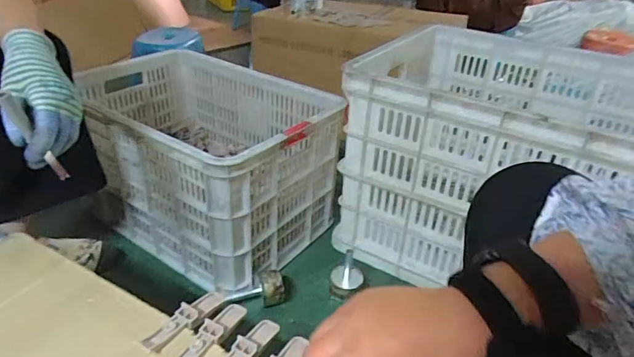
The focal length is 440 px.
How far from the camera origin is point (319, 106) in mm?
933

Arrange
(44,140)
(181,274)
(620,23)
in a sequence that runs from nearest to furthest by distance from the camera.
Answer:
(44,140) < (181,274) < (620,23)

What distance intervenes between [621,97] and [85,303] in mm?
1057

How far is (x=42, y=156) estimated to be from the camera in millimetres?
519

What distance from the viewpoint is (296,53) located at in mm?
1402

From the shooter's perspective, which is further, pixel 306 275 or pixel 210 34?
pixel 210 34

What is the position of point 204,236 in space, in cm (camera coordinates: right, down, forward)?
(-20.2, 10.4, 79.3)

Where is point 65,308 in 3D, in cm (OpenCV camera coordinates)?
(-25.0, 12.9, 43.9)

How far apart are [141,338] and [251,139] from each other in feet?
2.487

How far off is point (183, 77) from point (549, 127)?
2.878 feet

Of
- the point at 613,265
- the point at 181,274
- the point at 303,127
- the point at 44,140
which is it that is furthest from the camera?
the point at 181,274

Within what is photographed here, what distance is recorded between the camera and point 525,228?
446 millimetres

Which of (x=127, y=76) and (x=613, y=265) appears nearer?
(x=613, y=265)

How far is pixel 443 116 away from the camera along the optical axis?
704 mm

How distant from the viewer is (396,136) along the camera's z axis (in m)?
0.784

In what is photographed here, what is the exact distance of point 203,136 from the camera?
3.988ft

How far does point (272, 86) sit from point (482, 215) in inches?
25.71

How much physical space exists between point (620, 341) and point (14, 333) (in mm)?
505

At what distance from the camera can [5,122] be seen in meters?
0.501

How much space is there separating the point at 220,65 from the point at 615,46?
170.7 centimetres

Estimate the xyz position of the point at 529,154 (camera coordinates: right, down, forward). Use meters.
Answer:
(0.316, -0.035, 0.659)

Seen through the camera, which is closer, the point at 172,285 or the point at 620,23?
the point at 172,285

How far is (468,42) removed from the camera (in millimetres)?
1059
